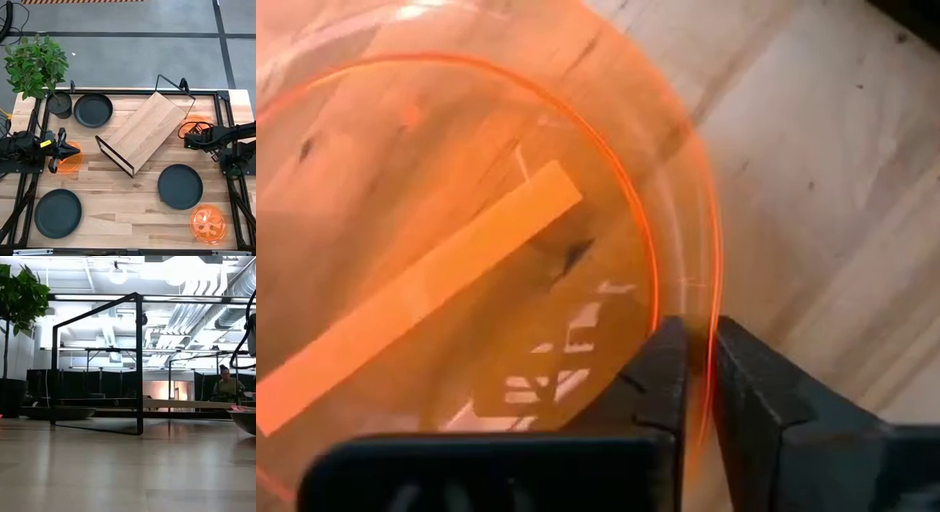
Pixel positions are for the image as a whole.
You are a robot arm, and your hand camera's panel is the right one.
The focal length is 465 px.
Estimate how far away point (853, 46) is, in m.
0.10
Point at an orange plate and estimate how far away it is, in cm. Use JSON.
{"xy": [437, 270], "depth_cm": 12.5}
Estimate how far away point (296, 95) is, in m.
0.14
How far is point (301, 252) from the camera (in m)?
0.13
